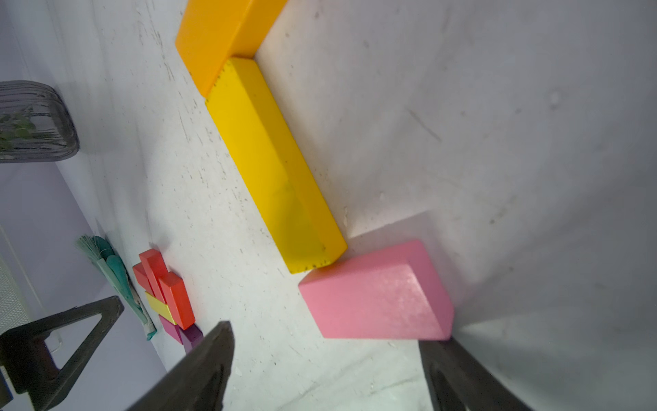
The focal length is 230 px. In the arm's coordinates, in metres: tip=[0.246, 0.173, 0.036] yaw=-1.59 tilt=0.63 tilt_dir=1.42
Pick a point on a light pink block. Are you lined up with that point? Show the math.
Light pink block: pixel (379, 294)
Where the gripper would land if lowered straight down: (337, 317)
Error right in the picture: about 0.018 m
Error up in the picture: about 0.020 m
Picture right, in the arm's axes = (cos(yaw), sin(yaw)) = (cos(-1.59), sin(-1.59)) = (-0.019, -1.000)
Picture up, in the arm's axes = (-sin(yaw), cos(yaw)) = (1.000, -0.019)
Move = error right * picture right + error up * picture up = 0.018 * (-0.019, -1.000) + 0.020 * (1.000, -0.019) = (0.020, -0.018) m
New position = tip + move = (0.246, 0.173) + (0.020, -0.018) = (0.266, 0.155) m
Distance to move = sqrt(0.020^2 + (-0.018)^2) = 0.027 m
Lined up (within 0.02 m)? 0.027 >= 0.02, so no
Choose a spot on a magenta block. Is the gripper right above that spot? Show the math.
Magenta block: pixel (172, 328)
Where the gripper would land if lowered straight down: (337, 317)
Error right in the picture: about -0.253 m
Error up in the picture: about -0.180 m
Picture right, in the arm's axes = (cos(yaw), sin(yaw)) = (cos(-1.59), sin(-1.59)) = (-0.019, -1.000)
Picture up, in the arm's axes = (-sin(yaw), cos(yaw)) = (1.000, -0.019)
Move = error right * picture right + error up * picture up = -0.253 * (-0.019, -1.000) + (-0.180) * (1.000, -0.019) = (-0.175, 0.256) m
New position = tip + move = (0.246, 0.173) + (-0.175, 0.256) = (0.071, 0.429) m
Distance to move = sqrt((-0.175)^2 + 0.256^2) = 0.310 m
Lined up (within 0.02 m)? 0.310 >= 0.02, so no
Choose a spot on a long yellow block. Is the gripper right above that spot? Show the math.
Long yellow block: pixel (240, 103)
Where the gripper would land if lowered straight down: (337, 317)
Error right in the picture: about -0.051 m
Error up in the picture: about 0.081 m
Picture right, in the arm's axes = (cos(yaw), sin(yaw)) = (cos(-1.59), sin(-1.59)) = (-0.019, -1.000)
Picture up, in the arm's axes = (-sin(yaw), cos(yaw)) = (1.000, -0.019)
Move = error right * picture right + error up * picture up = -0.051 * (-0.019, -1.000) + 0.081 * (1.000, -0.019) = (0.082, 0.049) m
New position = tip + move = (0.246, 0.173) + (0.082, 0.049) = (0.328, 0.222) m
Distance to move = sqrt(0.082^2 + 0.049^2) = 0.096 m
Lined up (within 0.02 m)? 0.096 >= 0.02, so no
